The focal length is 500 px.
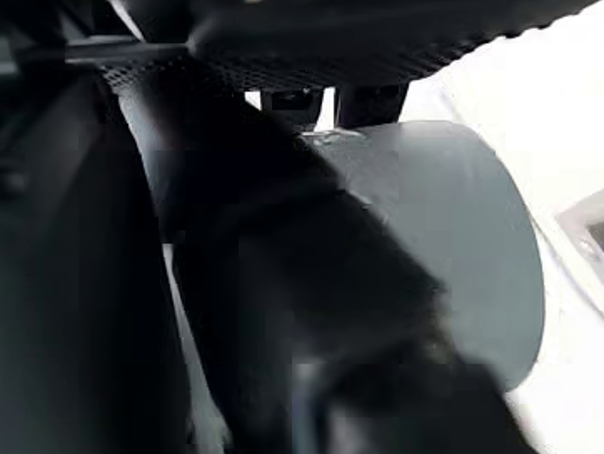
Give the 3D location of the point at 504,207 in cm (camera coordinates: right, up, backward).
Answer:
(3.6, 0.3, -9.5)

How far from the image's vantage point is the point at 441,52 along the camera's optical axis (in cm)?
6.9

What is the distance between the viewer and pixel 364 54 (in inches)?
2.65

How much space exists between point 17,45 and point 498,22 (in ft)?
0.17

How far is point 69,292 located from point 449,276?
63 millimetres

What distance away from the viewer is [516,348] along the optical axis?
0.09 meters

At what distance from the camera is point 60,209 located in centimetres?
4.7

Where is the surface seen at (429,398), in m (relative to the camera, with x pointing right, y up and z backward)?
(0.012, -0.017, -0.051)

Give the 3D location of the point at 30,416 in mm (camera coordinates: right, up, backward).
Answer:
(-28, -19, -49)

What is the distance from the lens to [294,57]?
0.07 m

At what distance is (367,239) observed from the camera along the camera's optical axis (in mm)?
59

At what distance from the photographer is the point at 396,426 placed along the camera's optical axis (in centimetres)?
4.9

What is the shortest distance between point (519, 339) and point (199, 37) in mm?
75

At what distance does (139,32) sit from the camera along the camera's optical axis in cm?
5.7

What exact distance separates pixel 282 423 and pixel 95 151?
3.6cm

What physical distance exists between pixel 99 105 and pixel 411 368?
43 millimetres

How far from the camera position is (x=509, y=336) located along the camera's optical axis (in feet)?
0.31
